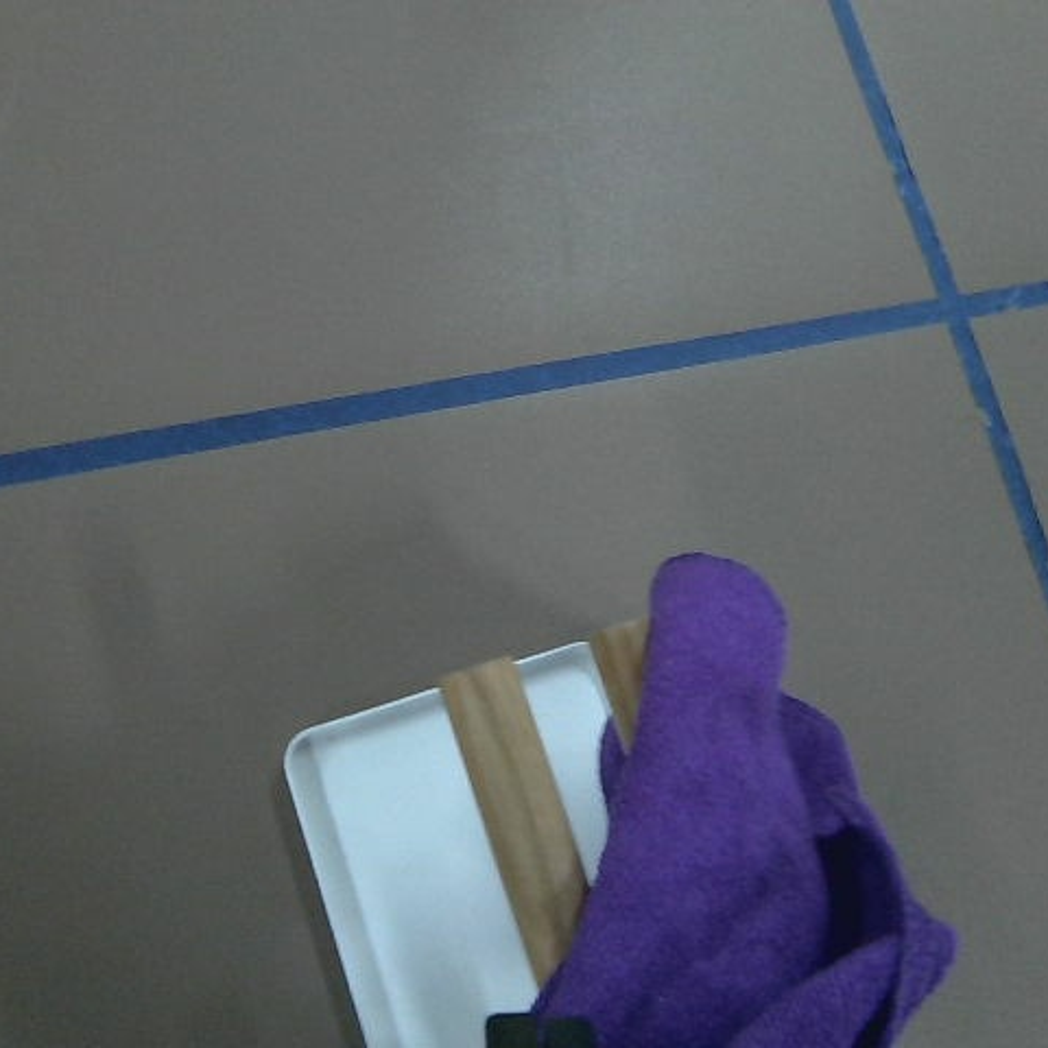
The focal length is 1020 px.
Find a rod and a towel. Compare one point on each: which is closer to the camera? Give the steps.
Rod: at (511, 808), depth ≈ 21.9 cm
Towel: at (730, 874), depth ≈ 19.6 cm
Comparison: 19.6 < 21.9
Closer to the camera: towel
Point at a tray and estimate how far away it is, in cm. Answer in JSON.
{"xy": [389, 854], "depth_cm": 30.4}
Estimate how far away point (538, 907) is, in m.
0.208
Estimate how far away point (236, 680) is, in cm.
30.7
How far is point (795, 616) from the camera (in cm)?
34.7
